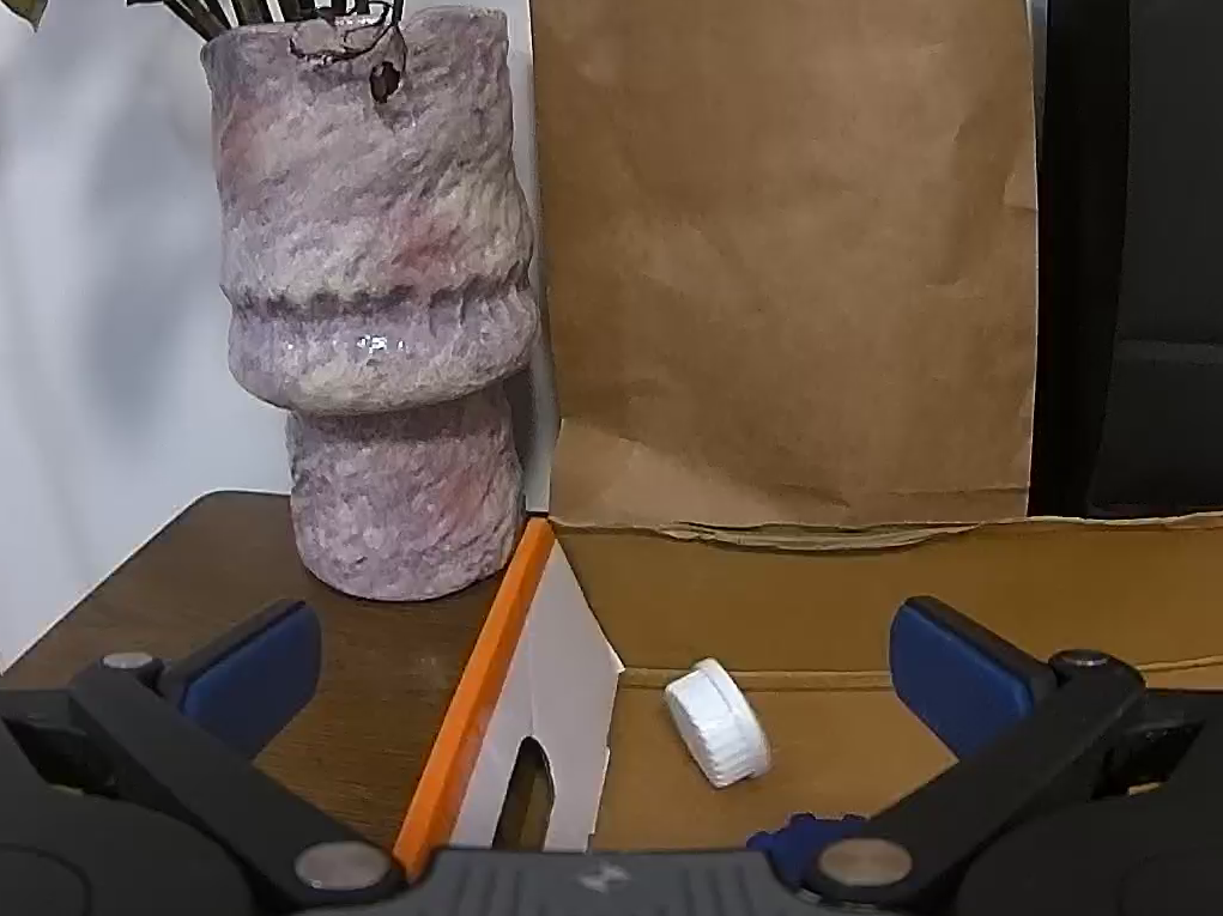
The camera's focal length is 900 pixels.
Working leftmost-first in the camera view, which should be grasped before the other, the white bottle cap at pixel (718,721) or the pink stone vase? the pink stone vase
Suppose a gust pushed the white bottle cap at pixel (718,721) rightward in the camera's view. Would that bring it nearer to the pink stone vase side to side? no
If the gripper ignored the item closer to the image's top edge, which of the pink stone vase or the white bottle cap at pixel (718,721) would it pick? the white bottle cap
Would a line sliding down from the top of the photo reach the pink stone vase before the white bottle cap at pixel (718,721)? yes
